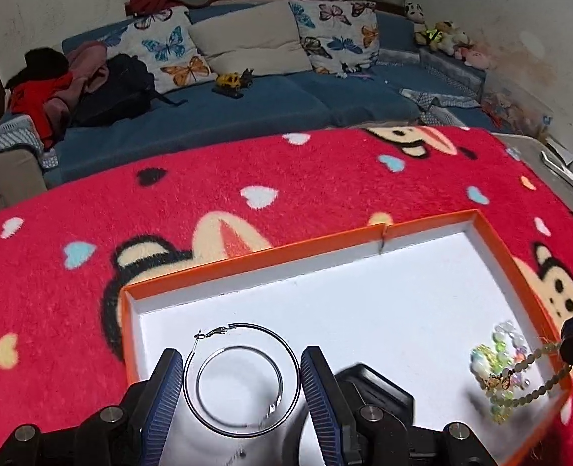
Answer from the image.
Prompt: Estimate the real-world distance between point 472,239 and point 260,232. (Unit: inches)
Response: 8.0

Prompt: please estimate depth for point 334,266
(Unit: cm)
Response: 22.0

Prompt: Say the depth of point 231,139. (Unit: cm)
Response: 102.6

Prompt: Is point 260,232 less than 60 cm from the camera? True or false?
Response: True

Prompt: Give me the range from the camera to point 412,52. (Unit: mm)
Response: 1852

